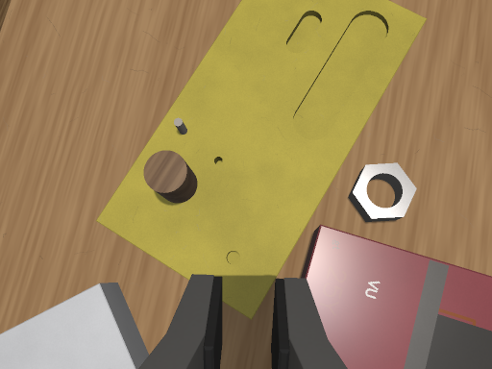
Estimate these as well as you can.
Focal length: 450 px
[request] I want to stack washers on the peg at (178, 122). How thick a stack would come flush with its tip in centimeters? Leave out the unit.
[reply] 1.6
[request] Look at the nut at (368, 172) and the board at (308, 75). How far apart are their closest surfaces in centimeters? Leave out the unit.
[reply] 1.2
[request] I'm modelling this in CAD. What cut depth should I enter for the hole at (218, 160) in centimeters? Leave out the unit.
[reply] 1.0
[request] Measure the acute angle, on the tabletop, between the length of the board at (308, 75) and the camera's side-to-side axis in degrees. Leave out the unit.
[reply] 59
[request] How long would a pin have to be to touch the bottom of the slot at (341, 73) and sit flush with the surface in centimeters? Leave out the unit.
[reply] 0.5
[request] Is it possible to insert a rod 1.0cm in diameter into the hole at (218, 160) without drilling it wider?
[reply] no
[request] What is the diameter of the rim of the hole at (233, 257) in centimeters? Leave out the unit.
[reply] 0.8
